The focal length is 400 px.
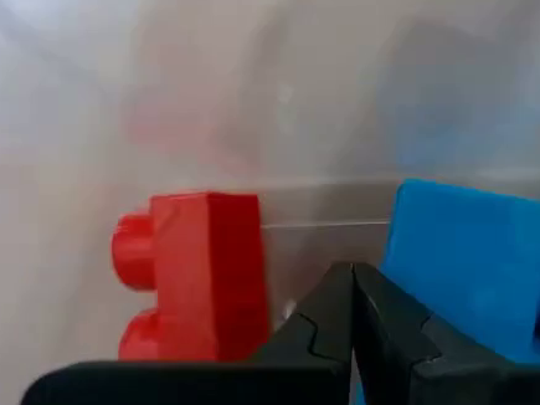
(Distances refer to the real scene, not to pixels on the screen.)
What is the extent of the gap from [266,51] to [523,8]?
0.073 m

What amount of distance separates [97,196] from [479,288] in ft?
0.386

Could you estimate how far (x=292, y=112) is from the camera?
12.0 centimetres

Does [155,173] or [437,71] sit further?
[155,173]

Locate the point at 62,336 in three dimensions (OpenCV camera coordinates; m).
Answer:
(-0.069, 0.045, 0.142)

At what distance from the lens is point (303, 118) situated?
11.9 centimetres

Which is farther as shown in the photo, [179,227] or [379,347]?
[179,227]

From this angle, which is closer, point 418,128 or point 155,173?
point 418,128

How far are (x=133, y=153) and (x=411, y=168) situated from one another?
3.41 inches

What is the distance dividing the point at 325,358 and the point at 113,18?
0.415ft

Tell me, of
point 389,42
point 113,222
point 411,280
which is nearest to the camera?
point 411,280

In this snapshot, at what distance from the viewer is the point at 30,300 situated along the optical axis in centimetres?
14.5

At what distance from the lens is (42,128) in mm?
143

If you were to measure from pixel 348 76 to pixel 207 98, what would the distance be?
4.3 cm

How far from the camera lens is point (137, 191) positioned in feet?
0.439

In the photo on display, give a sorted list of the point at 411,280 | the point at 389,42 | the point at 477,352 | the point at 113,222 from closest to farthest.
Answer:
the point at 477,352 < the point at 411,280 < the point at 389,42 < the point at 113,222

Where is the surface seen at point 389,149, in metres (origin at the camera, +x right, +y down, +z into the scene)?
(0.034, -0.015, 0.113)

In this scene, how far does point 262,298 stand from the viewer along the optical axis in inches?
4.64

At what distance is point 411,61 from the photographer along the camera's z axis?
111mm

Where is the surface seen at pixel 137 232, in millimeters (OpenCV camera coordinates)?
(-38, 9, 121)

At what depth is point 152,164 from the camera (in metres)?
0.132

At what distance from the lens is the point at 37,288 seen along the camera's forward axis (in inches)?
5.69

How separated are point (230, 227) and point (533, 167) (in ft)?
0.278
